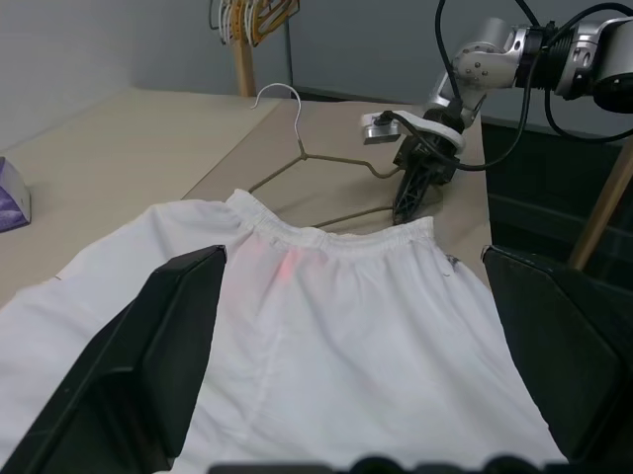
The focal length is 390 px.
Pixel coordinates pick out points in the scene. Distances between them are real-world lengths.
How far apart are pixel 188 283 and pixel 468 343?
10.17 inches

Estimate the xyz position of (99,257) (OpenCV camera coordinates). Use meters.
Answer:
(-0.209, 0.017, 0.375)

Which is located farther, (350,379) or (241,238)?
(241,238)

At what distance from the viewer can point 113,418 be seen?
0.200ft

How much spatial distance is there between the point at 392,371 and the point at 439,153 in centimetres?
23.6

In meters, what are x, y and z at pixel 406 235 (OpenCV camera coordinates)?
(0.090, -0.004, 0.380)

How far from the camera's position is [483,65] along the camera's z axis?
380mm

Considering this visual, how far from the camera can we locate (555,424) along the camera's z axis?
0.246 feet

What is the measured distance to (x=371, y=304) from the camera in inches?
13.32

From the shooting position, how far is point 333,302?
0.340 metres

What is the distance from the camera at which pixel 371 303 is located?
1.113 ft

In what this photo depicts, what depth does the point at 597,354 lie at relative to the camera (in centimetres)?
6.4

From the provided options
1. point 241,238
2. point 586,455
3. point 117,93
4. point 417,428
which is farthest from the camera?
point 117,93

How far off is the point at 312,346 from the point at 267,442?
7.8cm

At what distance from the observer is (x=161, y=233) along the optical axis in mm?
393

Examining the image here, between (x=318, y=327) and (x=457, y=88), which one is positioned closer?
(x=318, y=327)

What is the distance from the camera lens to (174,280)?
7.6 cm

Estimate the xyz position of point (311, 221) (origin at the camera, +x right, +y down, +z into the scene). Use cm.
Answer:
(-0.5, -2.1, 46.1)

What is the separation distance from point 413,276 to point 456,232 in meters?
0.120

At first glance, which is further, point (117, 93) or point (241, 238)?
point (117, 93)

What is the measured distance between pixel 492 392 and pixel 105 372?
26.1 cm

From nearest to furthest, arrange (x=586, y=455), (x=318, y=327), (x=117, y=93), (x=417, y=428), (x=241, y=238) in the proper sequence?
1. (x=586, y=455)
2. (x=417, y=428)
3. (x=318, y=327)
4. (x=241, y=238)
5. (x=117, y=93)

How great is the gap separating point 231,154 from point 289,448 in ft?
1.535
